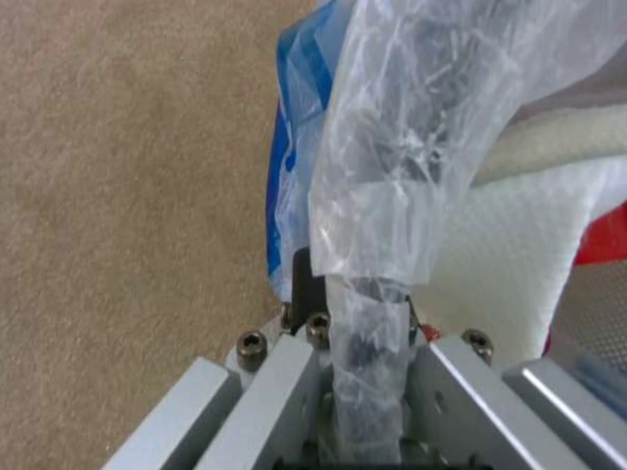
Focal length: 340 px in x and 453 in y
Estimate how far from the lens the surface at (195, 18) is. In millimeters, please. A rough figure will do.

Approximately 455 mm

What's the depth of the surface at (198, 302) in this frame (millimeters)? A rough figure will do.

Approximately 379 mm

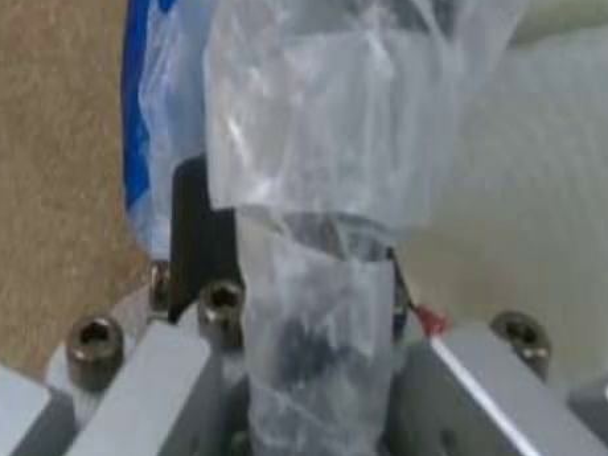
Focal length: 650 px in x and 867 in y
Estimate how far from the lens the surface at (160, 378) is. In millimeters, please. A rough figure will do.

Approximately 83 mm

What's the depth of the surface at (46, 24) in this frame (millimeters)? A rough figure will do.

Approximately 389 mm

